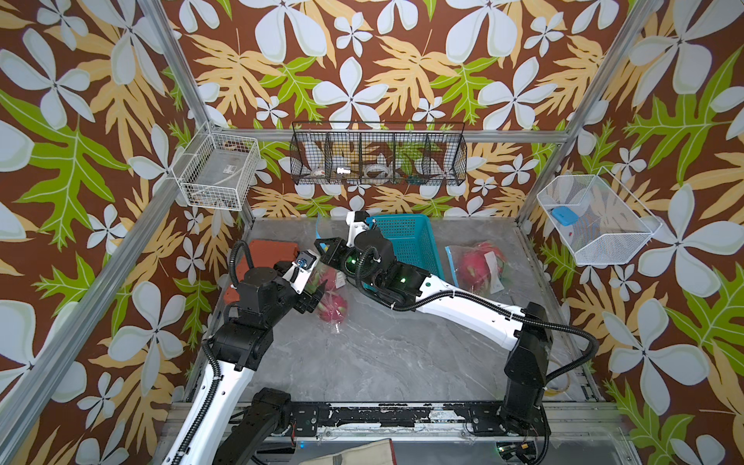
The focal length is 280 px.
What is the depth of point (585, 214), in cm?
88.8
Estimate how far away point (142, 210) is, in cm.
67.4
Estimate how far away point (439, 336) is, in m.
0.909
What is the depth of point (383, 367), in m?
0.848
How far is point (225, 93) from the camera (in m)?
0.855
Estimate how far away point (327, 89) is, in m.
0.841
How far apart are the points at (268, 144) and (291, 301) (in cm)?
64.5
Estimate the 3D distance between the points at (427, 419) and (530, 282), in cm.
61.0
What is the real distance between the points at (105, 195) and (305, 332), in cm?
61.0
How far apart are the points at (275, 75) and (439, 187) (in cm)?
68.6
